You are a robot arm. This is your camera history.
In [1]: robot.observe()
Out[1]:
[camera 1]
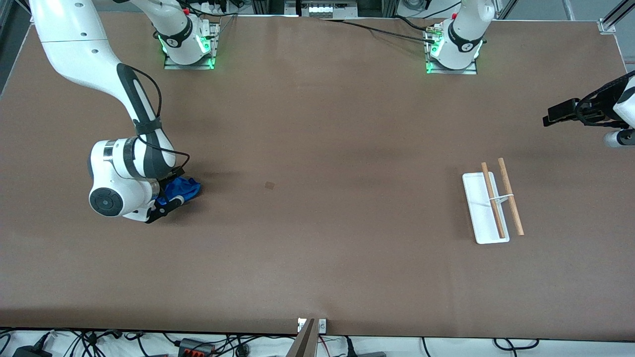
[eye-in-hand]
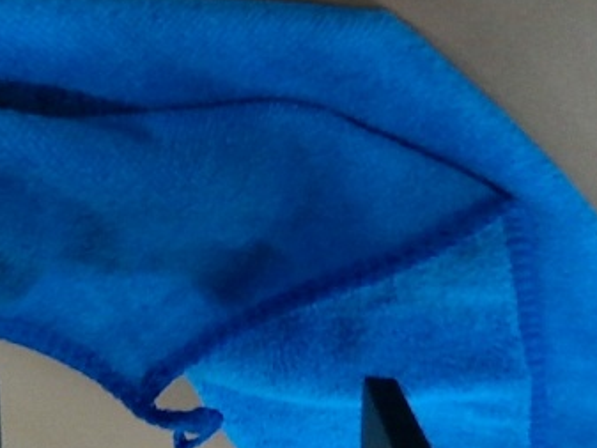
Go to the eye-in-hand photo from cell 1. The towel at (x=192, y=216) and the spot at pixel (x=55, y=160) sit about 33 mm from each other.
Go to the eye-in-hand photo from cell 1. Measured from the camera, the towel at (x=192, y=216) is 141 mm away.
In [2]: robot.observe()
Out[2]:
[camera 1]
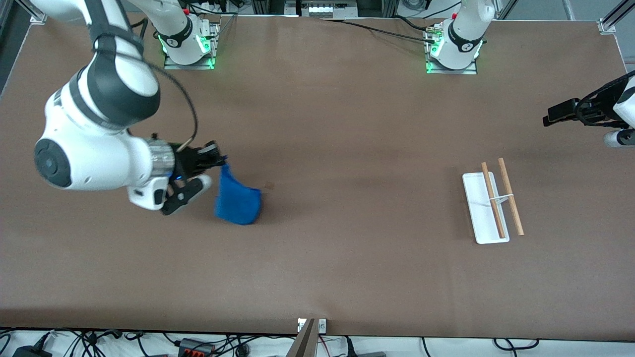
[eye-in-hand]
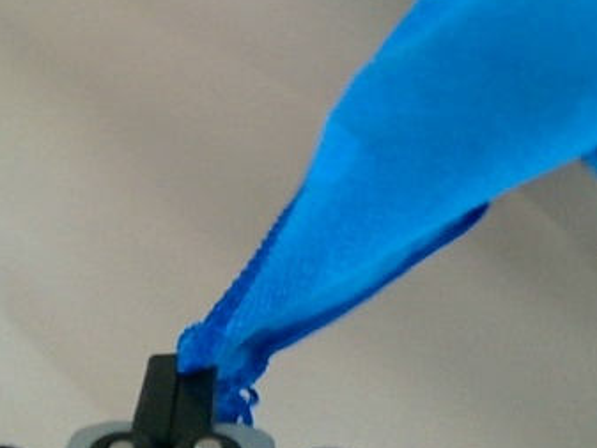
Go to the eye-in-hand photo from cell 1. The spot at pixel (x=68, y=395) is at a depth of 223 mm.
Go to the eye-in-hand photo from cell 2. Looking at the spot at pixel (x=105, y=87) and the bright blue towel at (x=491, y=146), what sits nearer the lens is the bright blue towel at (x=491, y=146).
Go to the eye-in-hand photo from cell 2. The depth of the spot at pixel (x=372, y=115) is 191 mm.
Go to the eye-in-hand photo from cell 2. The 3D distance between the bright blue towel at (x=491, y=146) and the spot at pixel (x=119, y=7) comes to 405 mm.
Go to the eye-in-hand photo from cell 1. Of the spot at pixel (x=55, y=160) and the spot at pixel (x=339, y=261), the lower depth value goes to the spot at pixel (x=55, y=160).
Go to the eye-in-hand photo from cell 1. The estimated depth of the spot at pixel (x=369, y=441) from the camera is 149 mm.
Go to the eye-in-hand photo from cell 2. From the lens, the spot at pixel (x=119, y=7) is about 518 mm away.
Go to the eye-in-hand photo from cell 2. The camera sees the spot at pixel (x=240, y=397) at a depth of 162 mm.
